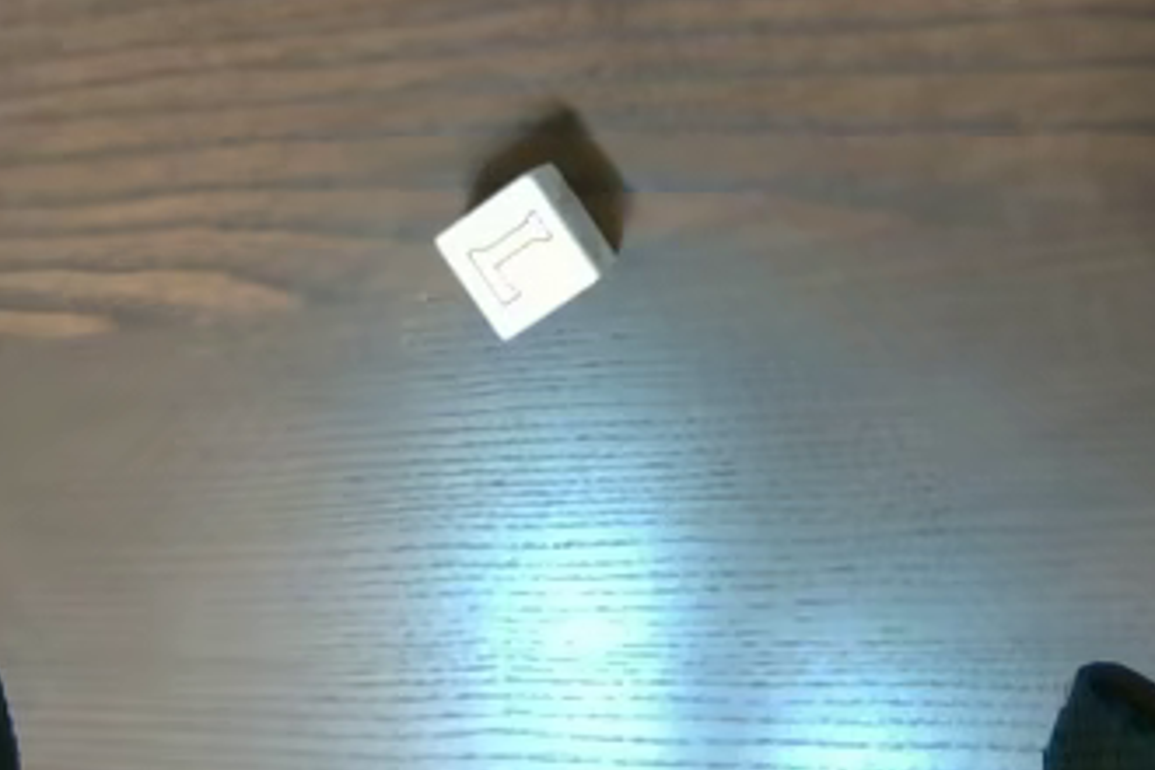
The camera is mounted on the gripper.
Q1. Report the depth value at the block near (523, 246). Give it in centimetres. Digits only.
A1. 27.0

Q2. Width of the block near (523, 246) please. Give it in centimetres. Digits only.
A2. 3.5

